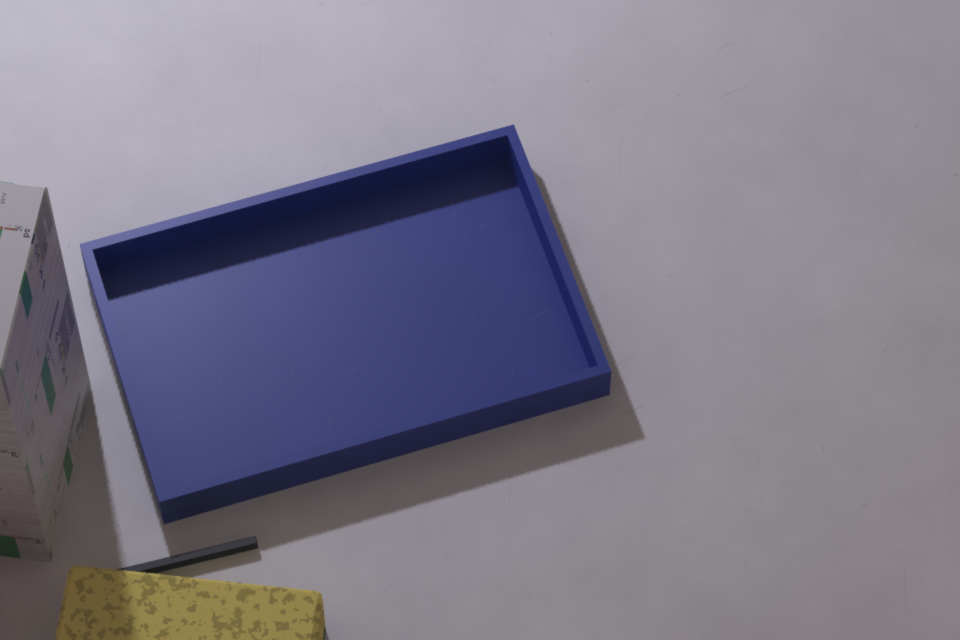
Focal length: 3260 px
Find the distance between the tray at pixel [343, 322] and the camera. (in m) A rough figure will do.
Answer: 1.5
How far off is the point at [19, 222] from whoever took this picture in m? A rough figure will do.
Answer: 1.3
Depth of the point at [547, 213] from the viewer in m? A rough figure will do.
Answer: 1.5
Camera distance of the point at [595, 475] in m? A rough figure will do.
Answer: 1.4
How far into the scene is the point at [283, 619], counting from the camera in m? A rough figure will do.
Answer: 1.4
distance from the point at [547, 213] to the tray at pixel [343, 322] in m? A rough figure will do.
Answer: 0.1
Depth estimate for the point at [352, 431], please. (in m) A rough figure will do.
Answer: 1.4
